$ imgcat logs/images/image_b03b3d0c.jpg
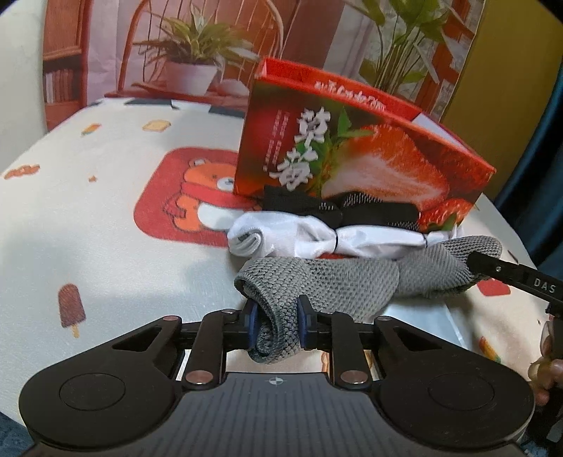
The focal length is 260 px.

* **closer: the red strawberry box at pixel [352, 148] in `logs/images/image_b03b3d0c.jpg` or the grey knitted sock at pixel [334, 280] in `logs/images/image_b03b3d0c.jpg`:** The grey knitted sock.
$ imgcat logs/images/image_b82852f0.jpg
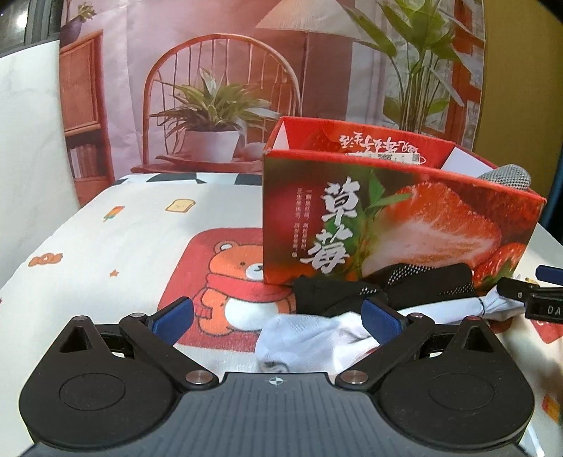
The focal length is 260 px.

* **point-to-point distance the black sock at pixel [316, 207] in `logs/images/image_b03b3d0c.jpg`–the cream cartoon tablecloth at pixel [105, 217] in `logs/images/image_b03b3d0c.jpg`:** 202 millimeters.
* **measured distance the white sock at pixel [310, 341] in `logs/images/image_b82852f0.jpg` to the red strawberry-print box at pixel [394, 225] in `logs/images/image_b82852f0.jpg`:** 117 millimeters.
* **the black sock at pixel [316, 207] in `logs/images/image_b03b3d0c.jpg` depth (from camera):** 245 millimeters.
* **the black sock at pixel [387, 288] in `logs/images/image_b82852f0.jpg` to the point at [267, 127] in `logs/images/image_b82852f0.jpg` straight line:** 522 millimeters.
